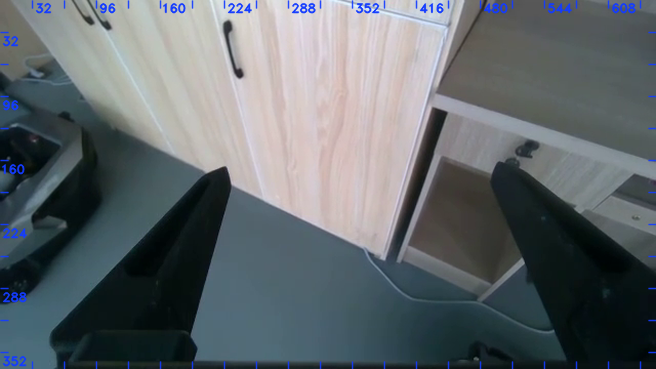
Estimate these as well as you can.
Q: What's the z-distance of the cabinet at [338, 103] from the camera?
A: Its depth is about 684 millimeters.
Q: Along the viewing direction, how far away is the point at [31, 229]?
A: It's about 990 millimeters away.
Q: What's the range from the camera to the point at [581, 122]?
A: The depth is 526 millimeters.
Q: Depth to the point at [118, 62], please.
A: That's 994 millimeters.
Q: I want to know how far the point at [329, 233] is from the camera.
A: 1227 millimeters from the camera.
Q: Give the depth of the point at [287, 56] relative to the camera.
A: I'd estimate 658 millimeters.
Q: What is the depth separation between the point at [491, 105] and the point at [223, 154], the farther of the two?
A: Depth difference is 529 millimeters.
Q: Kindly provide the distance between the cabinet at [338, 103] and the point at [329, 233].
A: Roughly 639 millimeters in a straight line.
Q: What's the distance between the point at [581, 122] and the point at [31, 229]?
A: Straight line: 1402 millimeters.
